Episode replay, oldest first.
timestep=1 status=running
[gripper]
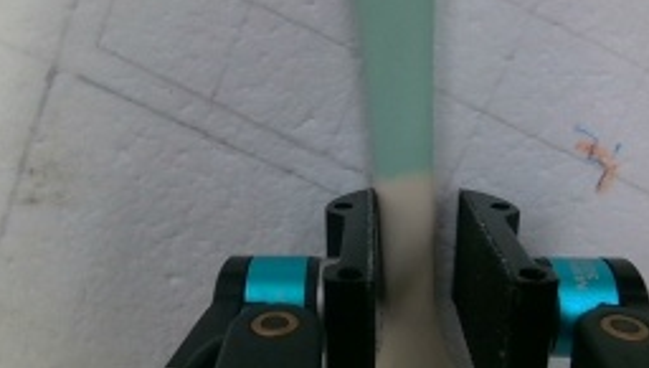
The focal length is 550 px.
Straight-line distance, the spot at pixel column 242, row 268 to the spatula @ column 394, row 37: 0.051 m.
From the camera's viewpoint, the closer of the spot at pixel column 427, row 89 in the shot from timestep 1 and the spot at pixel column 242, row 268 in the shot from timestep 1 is the spot at pixel column 242, row 268 in the shot from timestep 1.
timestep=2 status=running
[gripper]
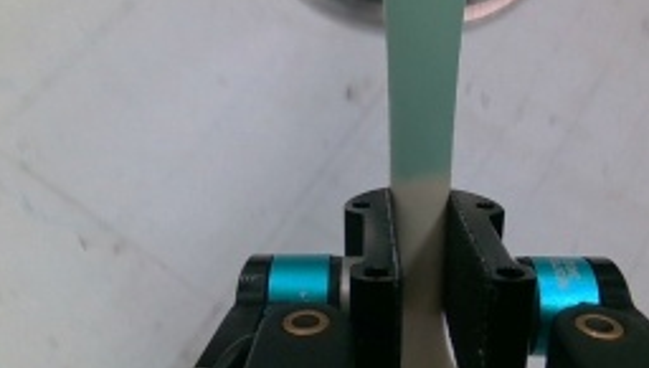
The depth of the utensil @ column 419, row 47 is 0.085 m.
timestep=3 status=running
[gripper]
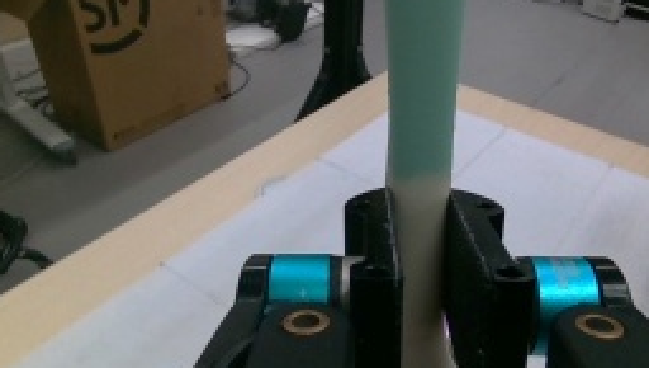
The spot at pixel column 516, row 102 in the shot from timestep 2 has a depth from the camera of 0.239 m.
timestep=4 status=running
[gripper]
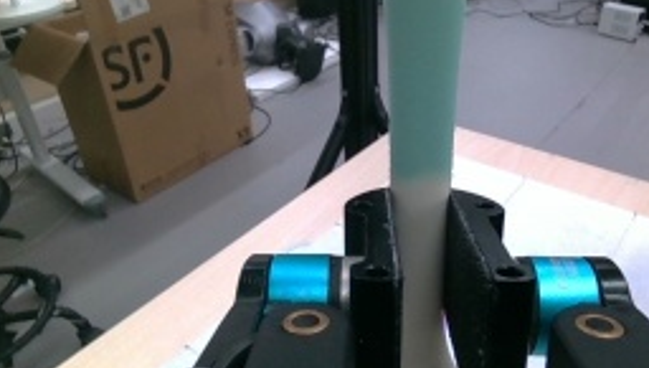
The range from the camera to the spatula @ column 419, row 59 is 0.085 m.
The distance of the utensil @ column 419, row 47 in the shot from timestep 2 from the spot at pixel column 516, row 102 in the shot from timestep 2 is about 0.170 m.
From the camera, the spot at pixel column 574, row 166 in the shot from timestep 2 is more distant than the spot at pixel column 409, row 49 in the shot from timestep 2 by 0.140 m.
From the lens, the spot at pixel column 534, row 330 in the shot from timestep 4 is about 0.075 m away.
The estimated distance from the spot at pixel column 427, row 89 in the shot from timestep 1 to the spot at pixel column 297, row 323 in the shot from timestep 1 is 0.054 m.
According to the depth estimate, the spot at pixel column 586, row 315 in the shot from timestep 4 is 0.067 m from the camera.
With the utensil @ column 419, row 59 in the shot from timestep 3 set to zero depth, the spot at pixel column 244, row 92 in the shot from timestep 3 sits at 2.070 m.
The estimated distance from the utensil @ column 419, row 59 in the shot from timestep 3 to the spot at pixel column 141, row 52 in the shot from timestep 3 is 1.793 m.
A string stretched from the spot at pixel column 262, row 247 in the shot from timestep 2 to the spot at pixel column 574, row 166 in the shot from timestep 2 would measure 0.133 m.
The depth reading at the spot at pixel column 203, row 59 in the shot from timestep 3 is 1.956 m.
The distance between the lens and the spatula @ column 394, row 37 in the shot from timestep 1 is 0.102 m.
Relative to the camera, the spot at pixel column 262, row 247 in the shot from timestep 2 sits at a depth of 0.218 m.
